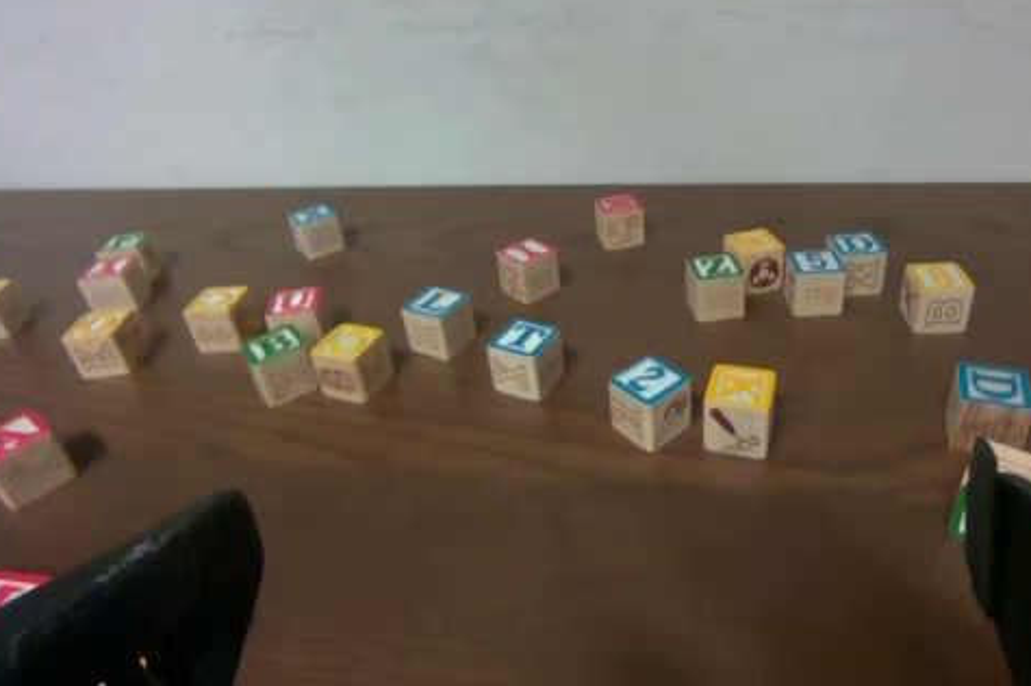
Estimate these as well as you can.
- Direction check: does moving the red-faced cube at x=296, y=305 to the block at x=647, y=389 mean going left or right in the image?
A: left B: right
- B
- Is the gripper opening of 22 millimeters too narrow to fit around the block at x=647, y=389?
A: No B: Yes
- B
